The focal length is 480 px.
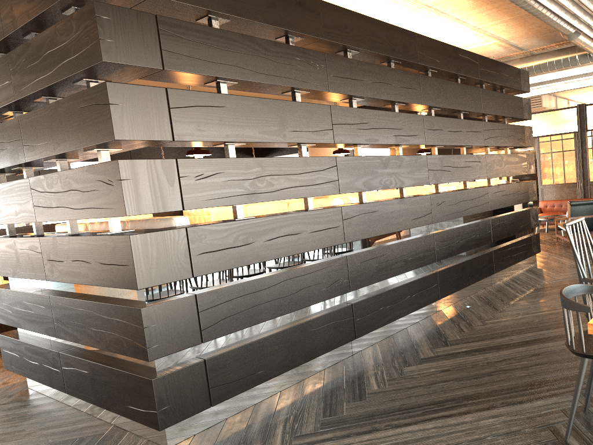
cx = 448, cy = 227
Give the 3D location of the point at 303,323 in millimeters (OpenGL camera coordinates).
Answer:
(-1025, -675, -3400)

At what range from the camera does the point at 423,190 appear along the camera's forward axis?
5624mm

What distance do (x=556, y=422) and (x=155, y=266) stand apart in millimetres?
2303

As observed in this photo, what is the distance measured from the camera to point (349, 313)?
378 centimetres

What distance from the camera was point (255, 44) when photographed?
3.11 m

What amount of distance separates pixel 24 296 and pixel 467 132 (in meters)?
4.06

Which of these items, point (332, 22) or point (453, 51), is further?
point (453, 51)

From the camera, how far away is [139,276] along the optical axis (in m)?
2.51

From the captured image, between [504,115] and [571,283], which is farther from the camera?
[504,115]

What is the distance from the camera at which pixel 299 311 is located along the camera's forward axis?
11.3ft

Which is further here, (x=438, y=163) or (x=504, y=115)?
(x=504, y=115)

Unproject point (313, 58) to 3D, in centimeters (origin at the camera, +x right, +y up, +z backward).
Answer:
(-100, 123, -351)

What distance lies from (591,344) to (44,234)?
12.2ft

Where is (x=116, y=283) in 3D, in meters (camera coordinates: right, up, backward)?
(-1.81, -0.30, -2.62)

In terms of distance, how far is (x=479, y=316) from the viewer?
4.63m

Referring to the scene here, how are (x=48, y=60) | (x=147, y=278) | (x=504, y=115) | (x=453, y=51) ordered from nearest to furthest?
(x=147, y=278)
(x=48, y=60)
(x=453, y=51)
(x=504, y=115)

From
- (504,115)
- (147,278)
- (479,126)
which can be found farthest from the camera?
(504,115)

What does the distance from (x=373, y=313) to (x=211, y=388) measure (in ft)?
4.71

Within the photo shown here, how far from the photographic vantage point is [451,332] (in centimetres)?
423

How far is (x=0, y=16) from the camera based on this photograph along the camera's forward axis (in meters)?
2.99

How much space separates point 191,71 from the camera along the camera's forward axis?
2753 mm

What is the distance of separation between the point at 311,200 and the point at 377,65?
134cm

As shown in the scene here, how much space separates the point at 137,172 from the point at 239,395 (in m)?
1.47
